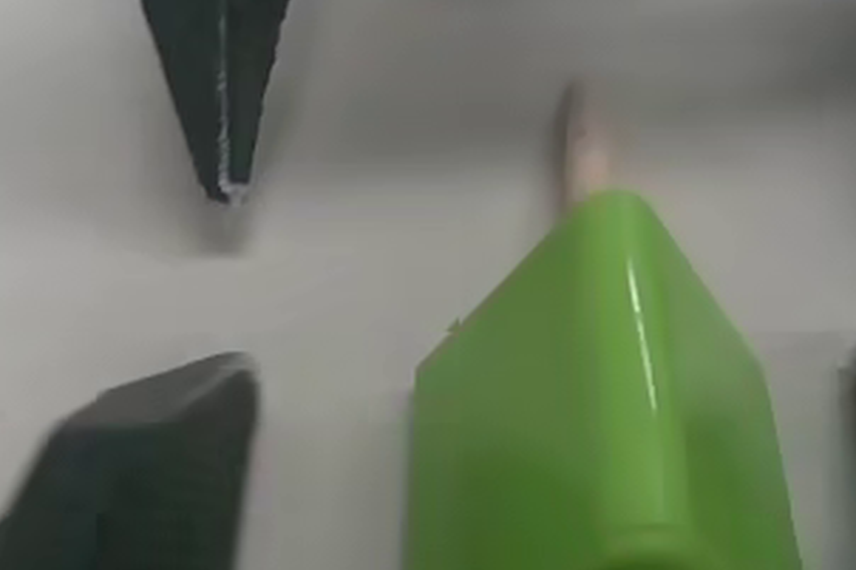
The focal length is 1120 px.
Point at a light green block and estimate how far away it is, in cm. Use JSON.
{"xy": [602, 455], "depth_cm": 7.6}
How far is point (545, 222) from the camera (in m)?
0.116
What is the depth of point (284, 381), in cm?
10.6
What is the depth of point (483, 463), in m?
0.088
